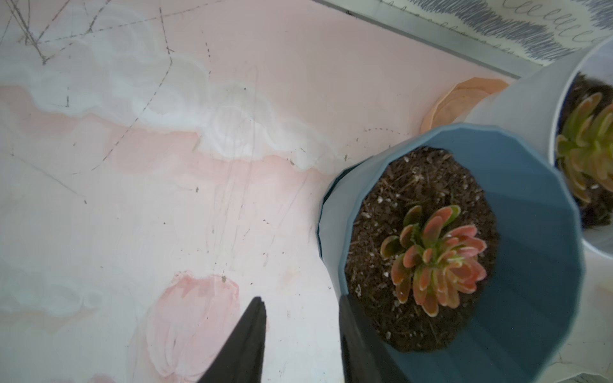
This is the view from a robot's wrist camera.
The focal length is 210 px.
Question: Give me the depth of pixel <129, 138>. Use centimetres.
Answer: 19.7 centimetres.

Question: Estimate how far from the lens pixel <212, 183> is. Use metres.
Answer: 0.207 metres.

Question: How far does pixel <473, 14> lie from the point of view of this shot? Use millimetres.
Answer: 236 millimetres.

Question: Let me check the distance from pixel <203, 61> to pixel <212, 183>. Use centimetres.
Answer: 10.9 centimetres.

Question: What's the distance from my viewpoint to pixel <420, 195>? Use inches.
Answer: 5.2 inches.

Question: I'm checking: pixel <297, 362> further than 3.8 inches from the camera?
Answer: Yep.

